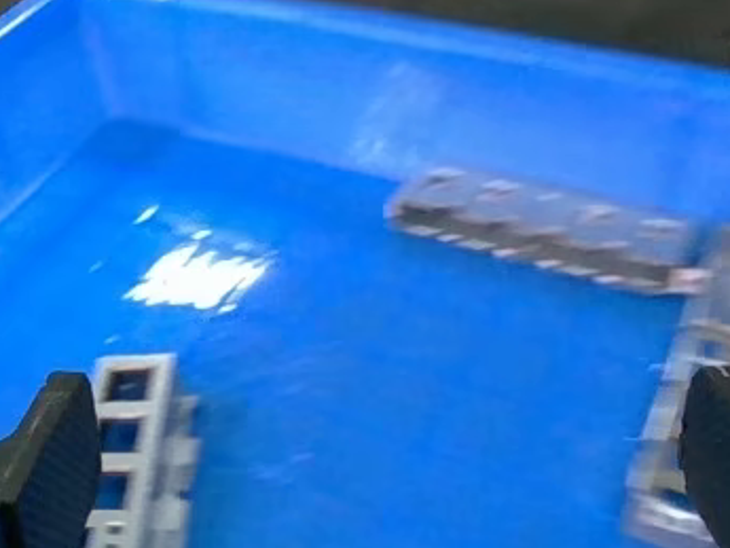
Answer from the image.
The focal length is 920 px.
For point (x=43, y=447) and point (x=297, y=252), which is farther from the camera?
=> point (x=297, y=252)
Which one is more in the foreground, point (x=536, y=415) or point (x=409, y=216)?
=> point (x=536, y=415)
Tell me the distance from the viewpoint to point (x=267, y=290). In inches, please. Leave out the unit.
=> 14.7
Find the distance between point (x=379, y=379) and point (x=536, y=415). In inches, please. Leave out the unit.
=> 2.3
